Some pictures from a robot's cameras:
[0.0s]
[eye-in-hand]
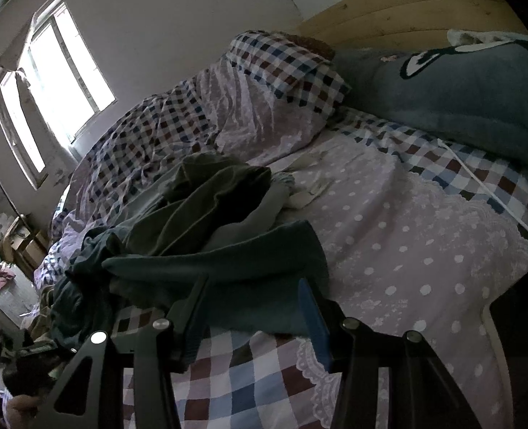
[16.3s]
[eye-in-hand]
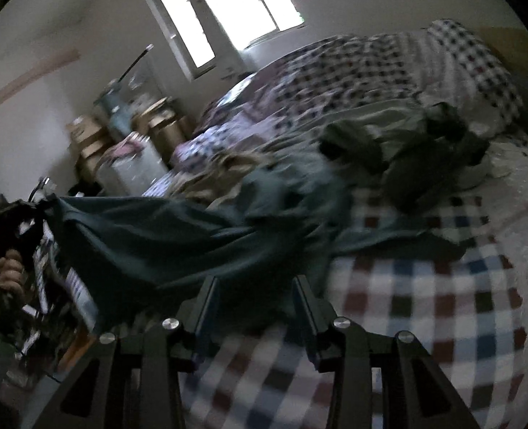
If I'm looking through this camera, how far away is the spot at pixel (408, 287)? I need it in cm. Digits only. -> 18.9
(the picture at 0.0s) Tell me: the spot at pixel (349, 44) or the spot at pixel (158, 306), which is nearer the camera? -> spot at pixel (158, 306)
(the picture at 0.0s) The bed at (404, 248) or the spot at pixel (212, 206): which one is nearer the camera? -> bed at (404, 248)
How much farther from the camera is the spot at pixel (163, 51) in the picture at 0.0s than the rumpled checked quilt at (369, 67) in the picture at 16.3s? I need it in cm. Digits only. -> 21.8
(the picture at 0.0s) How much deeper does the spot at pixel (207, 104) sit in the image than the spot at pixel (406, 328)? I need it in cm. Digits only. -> 58.3
